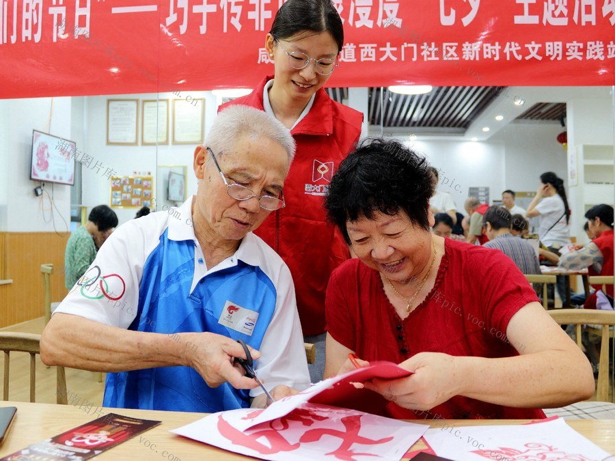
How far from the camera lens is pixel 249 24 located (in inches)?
97.6

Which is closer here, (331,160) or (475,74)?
(331,160)

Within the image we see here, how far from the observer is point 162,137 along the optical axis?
9.79 feet

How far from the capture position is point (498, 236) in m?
3.60

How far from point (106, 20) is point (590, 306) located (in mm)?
3544

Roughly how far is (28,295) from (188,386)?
2.98m

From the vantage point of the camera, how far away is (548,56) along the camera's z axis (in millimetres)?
2355

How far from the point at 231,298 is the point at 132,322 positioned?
0.27 m

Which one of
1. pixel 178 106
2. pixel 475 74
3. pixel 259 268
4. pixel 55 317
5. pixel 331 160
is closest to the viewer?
pixel 55 317

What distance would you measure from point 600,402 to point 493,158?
2824 millimetres

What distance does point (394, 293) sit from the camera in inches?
50.3

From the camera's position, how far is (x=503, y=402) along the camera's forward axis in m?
0.92

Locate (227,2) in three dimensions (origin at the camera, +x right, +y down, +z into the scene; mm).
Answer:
(-416, -1191, 2478)

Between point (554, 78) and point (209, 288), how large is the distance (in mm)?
2065

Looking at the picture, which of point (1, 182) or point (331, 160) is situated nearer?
point (331, 160)

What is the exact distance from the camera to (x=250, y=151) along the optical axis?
47.9 inches

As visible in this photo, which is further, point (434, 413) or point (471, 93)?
point (471, 93)

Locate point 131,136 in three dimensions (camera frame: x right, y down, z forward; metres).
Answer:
(-1.13, -0.61, 3.05)

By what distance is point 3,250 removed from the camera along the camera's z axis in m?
3.43

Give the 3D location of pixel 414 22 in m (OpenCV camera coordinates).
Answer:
(0.54, -1.04, 2.39)

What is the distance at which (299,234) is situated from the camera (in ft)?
5.54

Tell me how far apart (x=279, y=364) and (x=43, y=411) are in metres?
0.55

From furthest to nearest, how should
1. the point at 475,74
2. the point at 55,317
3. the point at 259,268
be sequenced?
1. the point at 475,74
2. the point at 259,268
3. the point at 55,317
